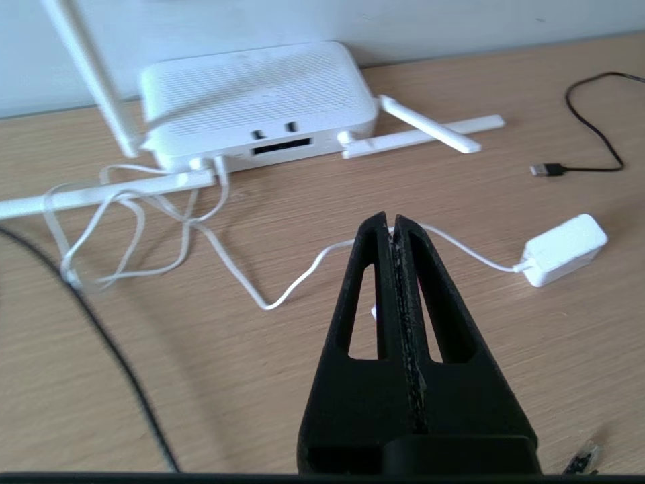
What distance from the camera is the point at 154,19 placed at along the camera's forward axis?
38.8 centimetres

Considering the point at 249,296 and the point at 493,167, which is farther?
the point at 493,167

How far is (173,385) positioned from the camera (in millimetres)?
299

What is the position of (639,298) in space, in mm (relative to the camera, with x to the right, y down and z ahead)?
(270, 48, 351)

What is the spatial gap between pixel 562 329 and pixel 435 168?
0.605ft

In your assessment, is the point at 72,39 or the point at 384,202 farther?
the point at 384,202

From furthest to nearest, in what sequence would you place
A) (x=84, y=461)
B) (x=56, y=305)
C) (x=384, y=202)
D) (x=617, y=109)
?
(x=617, y=109) > (x=384, y=202) > (x=56, y=305) > (x=84, y=461)

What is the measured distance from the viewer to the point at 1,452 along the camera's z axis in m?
0.28

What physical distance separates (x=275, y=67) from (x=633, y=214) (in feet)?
1.24

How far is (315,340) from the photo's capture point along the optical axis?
320 millimetres

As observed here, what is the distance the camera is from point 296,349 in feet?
1.03

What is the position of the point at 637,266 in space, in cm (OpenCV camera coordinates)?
(28.3, 2.2, 37.1)

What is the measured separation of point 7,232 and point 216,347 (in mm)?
192

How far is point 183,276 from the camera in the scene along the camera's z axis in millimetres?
343

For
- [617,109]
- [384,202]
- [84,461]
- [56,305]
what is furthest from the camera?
[617,109]

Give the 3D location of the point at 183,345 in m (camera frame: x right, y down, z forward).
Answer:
(-0.098, 0.073, 0.314)

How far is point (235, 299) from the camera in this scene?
33.4 centimetres

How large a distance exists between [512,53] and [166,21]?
1.303 ft

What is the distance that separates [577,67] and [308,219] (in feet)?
1.33

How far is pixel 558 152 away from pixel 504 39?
7.13 inches

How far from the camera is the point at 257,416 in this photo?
0.953ft

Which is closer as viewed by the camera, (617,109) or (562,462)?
(562,462)

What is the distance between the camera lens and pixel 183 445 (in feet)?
0.92
